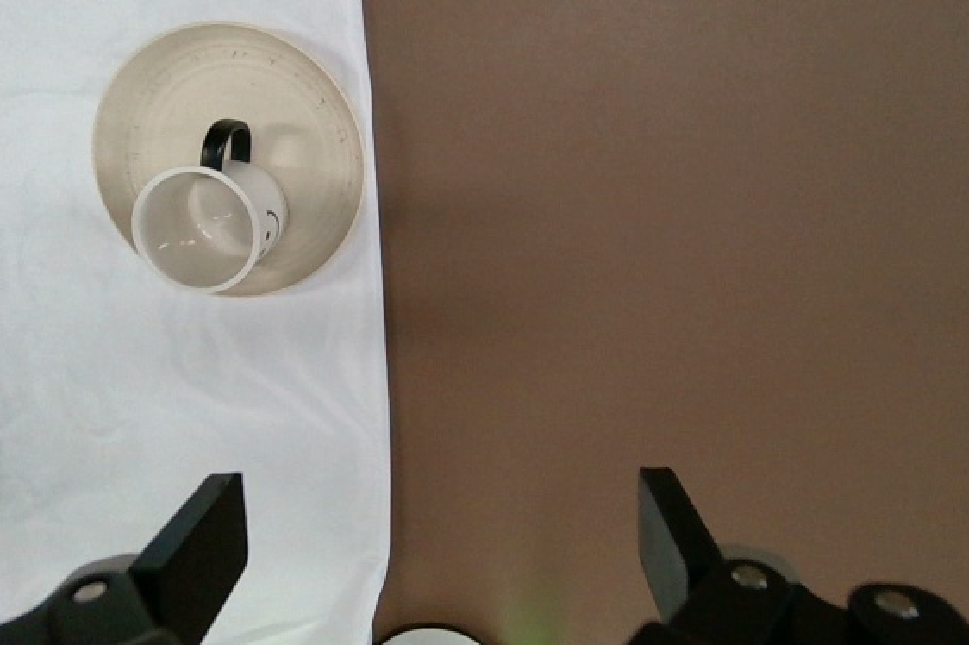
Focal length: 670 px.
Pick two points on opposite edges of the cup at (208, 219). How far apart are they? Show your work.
Actual span ≈ 11.2 cm
Opposite edges: (154, 268), (263, 170)
Span in the image = √((263 - 154)² + (268 - 170)²) = 147 px
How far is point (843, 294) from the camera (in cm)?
58.2
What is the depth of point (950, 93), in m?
0.54
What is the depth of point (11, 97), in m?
0.56
